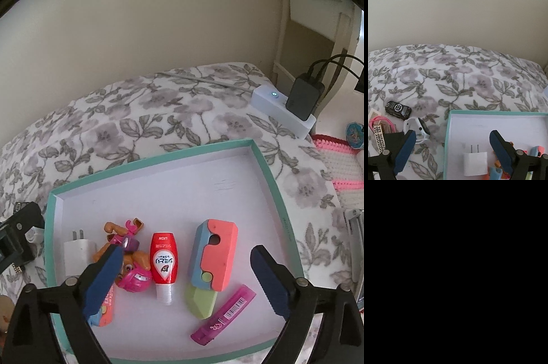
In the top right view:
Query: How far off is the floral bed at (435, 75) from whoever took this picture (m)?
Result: 0.276m
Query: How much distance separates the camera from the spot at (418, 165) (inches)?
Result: 5.8in
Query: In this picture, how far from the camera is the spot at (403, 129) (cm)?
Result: 18.9cm
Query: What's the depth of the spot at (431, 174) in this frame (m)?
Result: 0.141m
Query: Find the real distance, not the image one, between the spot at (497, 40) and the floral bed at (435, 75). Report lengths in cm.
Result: 32.3cm
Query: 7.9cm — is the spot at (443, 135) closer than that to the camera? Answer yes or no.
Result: no
